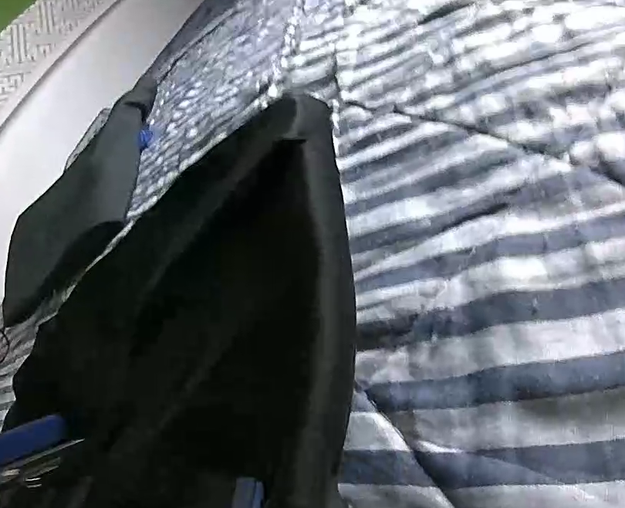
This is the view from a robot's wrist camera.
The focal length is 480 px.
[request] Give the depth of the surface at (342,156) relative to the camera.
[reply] It's about 0.227 m away.
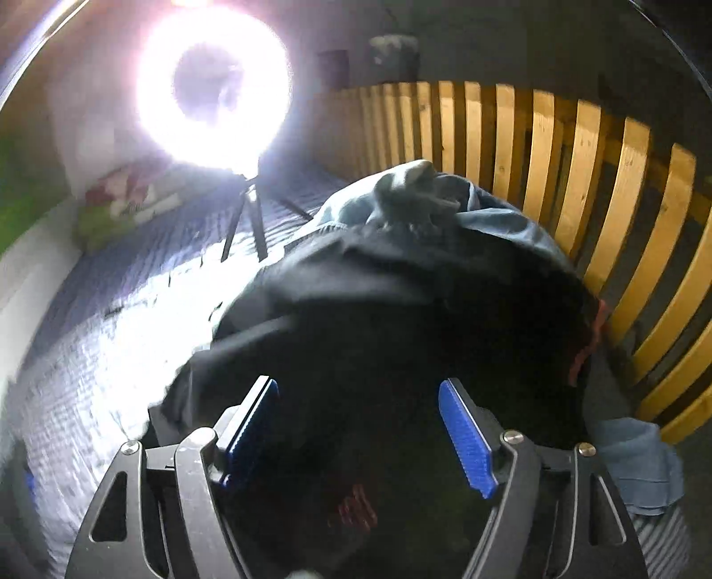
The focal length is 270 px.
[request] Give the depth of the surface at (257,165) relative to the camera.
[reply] It's about 0.369 m away.
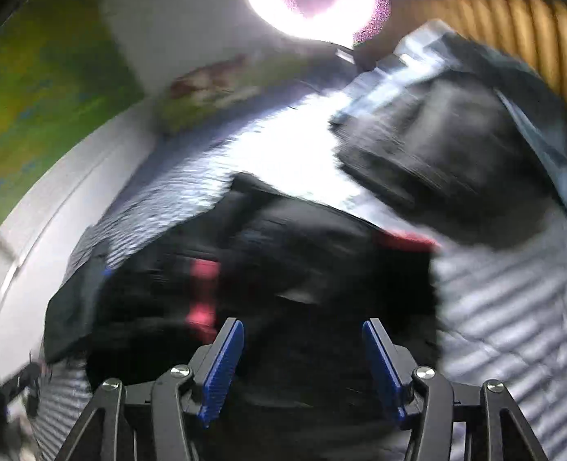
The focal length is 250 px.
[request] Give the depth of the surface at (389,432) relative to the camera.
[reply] It's about 0.118 m away.
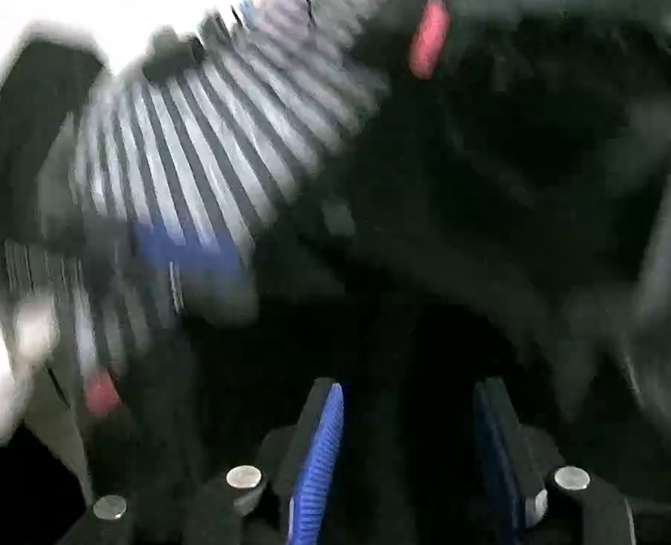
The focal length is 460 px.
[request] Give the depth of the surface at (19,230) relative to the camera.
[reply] It's about 0.166 m away.
